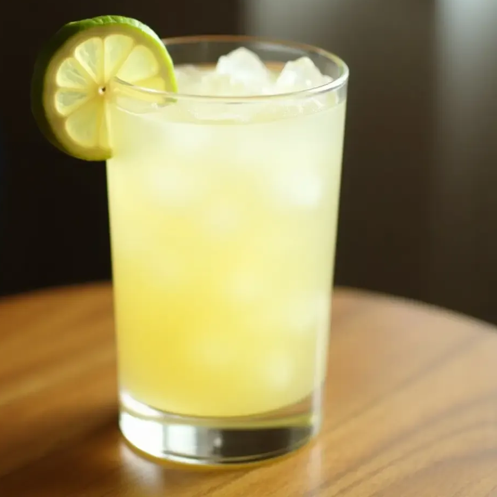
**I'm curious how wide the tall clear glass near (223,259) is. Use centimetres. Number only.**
7.3

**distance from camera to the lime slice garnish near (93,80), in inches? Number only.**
18.9

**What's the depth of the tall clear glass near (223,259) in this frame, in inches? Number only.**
18.8

